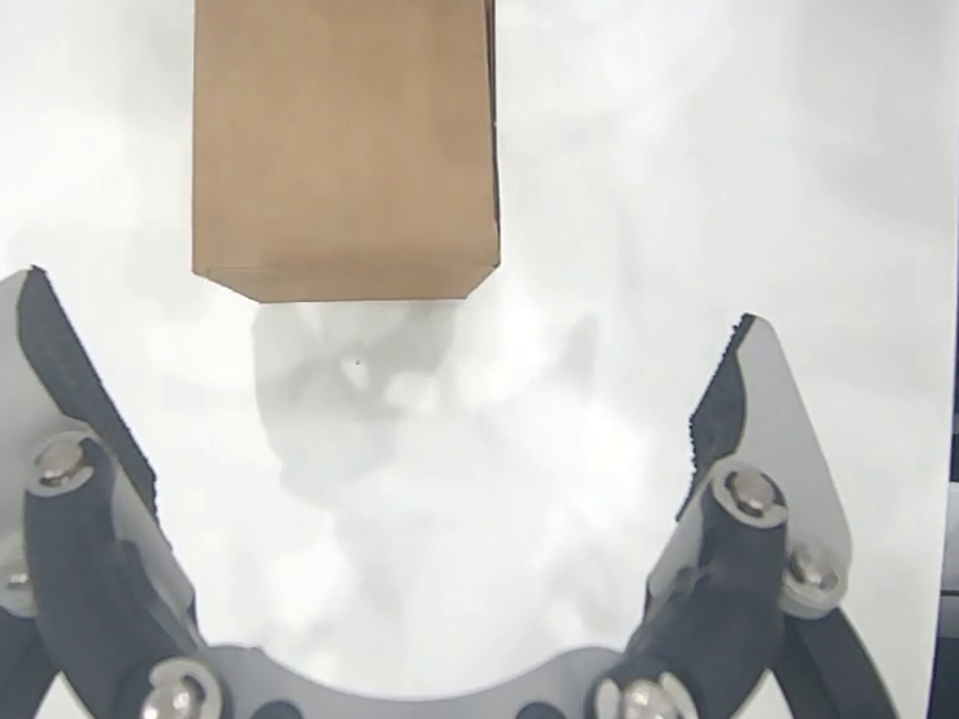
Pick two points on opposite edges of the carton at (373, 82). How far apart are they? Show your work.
True size ≈ 8.3 cm
Endpoints: (194, 82), (495, 82)
Size in pixels = 495 - 194 = 301 px
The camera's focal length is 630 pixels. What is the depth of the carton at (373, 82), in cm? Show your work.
Distance = focal length · true size / size in pixels = 630 · 8.3 / 301 = 17.4 cm
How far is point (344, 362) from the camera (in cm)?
24.1
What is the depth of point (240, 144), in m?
0.17
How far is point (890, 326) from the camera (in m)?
0.26
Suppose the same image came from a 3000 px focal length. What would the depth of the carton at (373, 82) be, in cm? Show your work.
Distance = focal length · true size / size in pixels = 3000 · 8.3 / 301 = 82.7 cm
